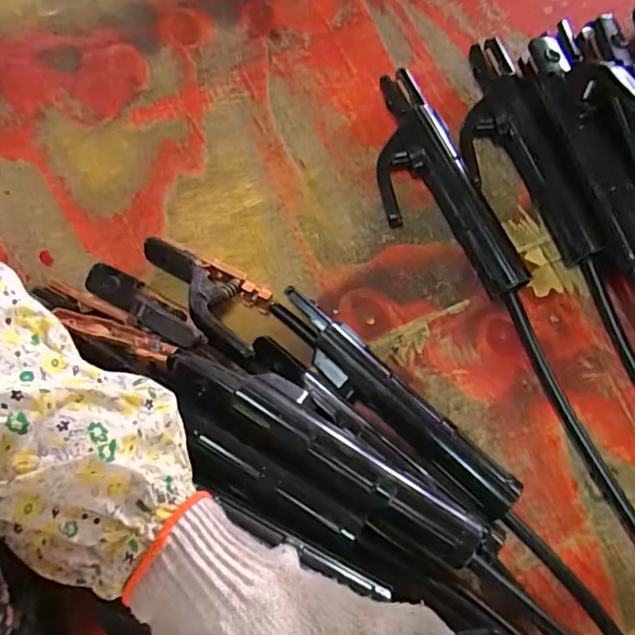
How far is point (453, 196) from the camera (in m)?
0.373
